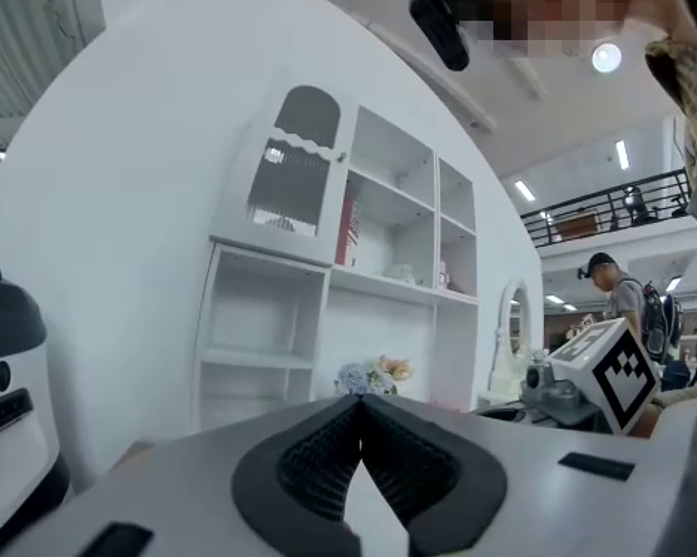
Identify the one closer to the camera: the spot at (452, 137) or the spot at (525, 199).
spot at (452, 137)
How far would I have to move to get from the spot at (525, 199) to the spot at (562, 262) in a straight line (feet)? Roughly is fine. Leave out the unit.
8
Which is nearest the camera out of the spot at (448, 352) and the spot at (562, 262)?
spot at (448, 352)
